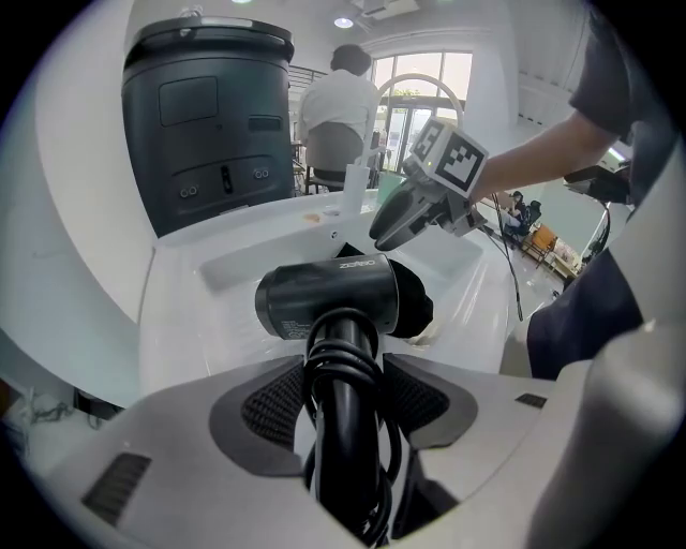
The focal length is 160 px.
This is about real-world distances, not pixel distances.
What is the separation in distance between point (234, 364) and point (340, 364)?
0.464 feet

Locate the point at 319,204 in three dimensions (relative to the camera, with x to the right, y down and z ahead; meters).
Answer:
(-0.056, -0.188, 0.398)

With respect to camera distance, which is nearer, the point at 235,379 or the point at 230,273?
the point at 235,379

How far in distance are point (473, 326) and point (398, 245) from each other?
0.155 m

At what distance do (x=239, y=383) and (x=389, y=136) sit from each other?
6.627 m

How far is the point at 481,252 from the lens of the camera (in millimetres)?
352

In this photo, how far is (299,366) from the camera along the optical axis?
3.76 inches

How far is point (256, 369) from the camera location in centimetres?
7.9

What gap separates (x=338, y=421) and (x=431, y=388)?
54 mm

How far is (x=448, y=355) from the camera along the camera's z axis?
149 mm

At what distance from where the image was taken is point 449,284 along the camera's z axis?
1.373ft

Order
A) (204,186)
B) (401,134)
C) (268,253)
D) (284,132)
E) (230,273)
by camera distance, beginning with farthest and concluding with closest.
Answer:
(401,134), (284,132), (204,186), (268,253), (230,273)

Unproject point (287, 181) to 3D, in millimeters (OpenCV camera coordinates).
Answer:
(-203, -358, 545)

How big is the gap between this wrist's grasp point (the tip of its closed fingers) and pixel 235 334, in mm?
169

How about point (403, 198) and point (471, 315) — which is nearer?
point (471, 315)

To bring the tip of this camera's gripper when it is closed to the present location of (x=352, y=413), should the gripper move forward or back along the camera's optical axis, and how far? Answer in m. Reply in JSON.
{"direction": "back", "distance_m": 0.034}

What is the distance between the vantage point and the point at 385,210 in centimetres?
25.1

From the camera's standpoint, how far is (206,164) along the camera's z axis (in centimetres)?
31.9

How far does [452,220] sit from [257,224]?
13.52 inches

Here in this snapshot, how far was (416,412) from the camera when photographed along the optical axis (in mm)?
66

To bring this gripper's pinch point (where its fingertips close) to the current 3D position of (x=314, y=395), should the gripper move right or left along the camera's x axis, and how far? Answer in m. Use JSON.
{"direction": "left", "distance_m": 0.026}

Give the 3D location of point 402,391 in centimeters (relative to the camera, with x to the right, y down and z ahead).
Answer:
(3.5, 6.7, 7.9)

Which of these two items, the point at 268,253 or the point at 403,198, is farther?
the point at 268,253

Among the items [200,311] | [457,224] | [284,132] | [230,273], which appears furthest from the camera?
[284,132]

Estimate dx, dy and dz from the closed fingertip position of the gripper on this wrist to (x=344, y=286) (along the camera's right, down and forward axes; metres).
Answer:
(-0.006, -0.045, 0.014)

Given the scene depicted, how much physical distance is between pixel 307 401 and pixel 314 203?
1.333ft

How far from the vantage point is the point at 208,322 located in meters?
0.166
